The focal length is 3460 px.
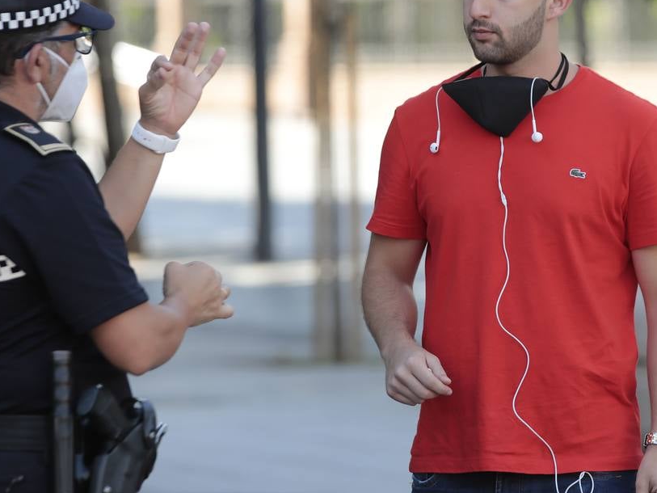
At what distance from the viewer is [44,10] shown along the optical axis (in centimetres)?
574

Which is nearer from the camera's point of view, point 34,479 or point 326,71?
point 34,479

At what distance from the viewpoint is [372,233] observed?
23.2 feet

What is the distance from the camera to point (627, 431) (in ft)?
21.7

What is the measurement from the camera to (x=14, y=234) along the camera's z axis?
5455 millimetres

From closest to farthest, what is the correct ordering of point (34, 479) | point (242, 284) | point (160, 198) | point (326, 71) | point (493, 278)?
point (34, 479)
point (493, 278)
point (326, 71)
point (242, 284)
point (160, 198)

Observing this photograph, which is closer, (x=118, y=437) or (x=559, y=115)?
(x=118, y=437)

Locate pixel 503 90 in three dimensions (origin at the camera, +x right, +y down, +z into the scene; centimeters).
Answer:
(33, -30, 658)

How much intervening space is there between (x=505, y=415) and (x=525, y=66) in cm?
71

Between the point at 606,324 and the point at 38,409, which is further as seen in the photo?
the point at 606,324

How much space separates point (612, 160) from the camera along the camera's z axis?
656 centimetres

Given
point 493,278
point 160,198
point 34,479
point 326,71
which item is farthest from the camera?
point 160,198

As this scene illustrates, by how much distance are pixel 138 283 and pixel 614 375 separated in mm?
1267

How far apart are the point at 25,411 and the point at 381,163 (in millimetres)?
1732

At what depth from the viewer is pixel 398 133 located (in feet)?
22.7

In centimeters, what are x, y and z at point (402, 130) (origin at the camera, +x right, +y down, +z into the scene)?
(15, -23, 689)

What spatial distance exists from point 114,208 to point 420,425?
77 cm

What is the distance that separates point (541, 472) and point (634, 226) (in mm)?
520

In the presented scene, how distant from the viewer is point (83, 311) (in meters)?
5.46

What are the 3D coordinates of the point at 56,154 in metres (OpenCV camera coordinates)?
(-0.43, -0.15, 5.54)

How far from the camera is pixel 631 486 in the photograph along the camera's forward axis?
21.7 ft

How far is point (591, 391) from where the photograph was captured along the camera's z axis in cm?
654

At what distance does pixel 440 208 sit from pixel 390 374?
0.34 metres
